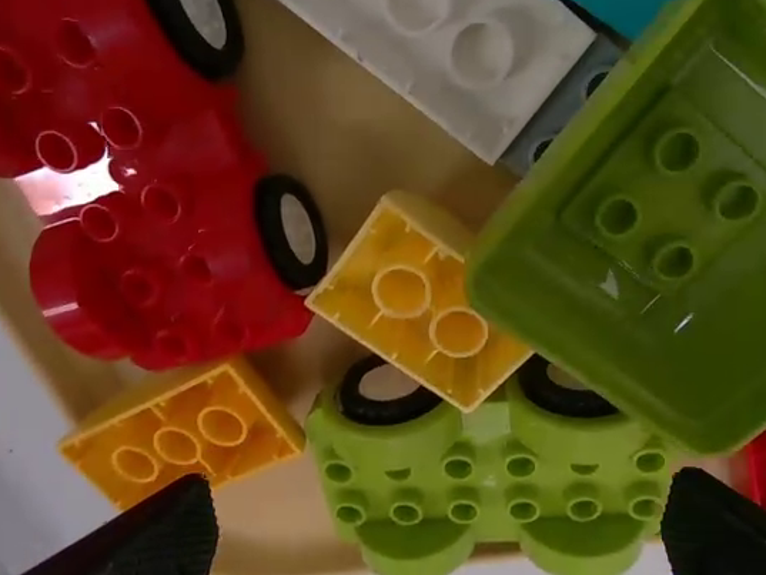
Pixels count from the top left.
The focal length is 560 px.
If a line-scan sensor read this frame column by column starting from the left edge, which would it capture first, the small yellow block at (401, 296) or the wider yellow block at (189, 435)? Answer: The wider yellow block.
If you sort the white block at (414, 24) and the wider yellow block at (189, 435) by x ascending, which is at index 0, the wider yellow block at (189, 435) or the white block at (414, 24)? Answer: The wider yellow block.
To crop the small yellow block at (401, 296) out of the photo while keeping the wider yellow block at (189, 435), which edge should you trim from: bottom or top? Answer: Top.
